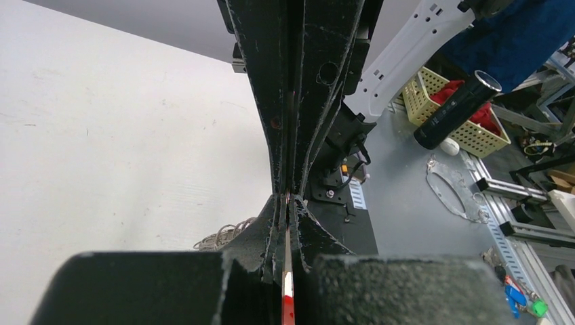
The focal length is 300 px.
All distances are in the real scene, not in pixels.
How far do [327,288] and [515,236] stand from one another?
33.61 inches

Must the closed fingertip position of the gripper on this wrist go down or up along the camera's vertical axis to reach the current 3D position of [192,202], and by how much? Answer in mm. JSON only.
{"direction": "down", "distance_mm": 37}

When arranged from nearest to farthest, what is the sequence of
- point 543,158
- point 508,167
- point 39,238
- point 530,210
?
point 39,238 < point 530,210 < point 508,167 < point 543,158

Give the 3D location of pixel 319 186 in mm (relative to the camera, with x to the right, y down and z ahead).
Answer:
(52, 39, 539)

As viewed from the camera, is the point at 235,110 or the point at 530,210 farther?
the point at 530,210

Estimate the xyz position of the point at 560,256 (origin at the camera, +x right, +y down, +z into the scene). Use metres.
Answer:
(0.715, 0.244, 0.772)

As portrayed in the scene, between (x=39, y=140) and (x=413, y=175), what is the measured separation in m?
0.697

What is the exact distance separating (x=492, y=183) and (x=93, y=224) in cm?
87.5

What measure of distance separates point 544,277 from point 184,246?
772mm

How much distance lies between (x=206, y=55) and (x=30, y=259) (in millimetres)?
539

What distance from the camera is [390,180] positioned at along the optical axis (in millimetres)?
643

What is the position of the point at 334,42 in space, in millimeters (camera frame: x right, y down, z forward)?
(17, -49, 118)

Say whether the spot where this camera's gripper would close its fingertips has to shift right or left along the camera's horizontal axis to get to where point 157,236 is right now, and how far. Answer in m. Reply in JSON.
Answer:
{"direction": "left", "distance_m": 0.174}

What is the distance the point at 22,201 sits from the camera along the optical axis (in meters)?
0.350

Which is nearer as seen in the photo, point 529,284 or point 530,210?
point 529,284

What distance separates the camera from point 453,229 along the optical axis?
62.6cm

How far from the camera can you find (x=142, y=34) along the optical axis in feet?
2.144

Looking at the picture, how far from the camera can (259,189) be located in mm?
492

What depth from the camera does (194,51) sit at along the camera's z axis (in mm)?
693

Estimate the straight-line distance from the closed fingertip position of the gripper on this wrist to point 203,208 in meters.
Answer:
0.316

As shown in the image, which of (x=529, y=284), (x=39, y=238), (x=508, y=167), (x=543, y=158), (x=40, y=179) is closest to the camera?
(x=39, y=238)

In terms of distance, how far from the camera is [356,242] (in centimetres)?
50.1

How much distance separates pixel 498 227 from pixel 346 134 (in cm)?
48.0

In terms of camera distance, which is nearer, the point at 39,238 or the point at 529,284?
the point at 39,238

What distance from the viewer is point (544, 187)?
119.88 inches

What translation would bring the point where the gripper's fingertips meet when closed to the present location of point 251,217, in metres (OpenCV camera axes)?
(-0.060, 0.062, 0.305)

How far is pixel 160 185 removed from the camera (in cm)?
43.0
